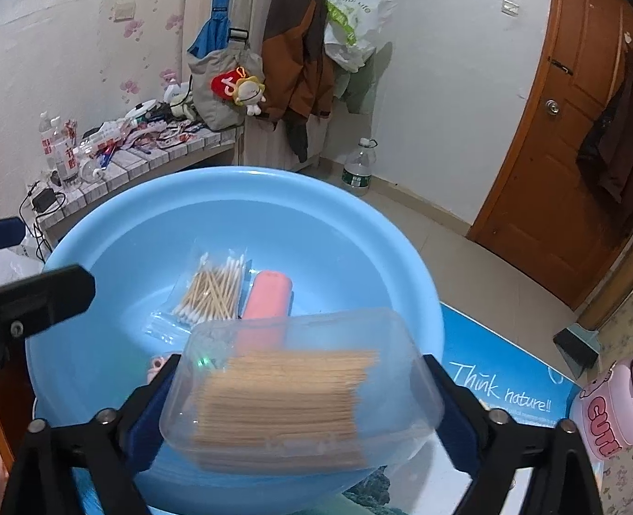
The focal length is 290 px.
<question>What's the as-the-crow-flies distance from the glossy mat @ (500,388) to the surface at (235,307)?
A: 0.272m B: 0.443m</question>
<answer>A</answer>
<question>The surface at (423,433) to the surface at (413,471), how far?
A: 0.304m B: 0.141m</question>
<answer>B</answer>
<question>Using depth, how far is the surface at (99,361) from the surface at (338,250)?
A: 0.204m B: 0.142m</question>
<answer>A</answer>
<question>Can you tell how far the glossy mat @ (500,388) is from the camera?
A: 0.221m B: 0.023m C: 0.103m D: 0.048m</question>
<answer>A</answer>
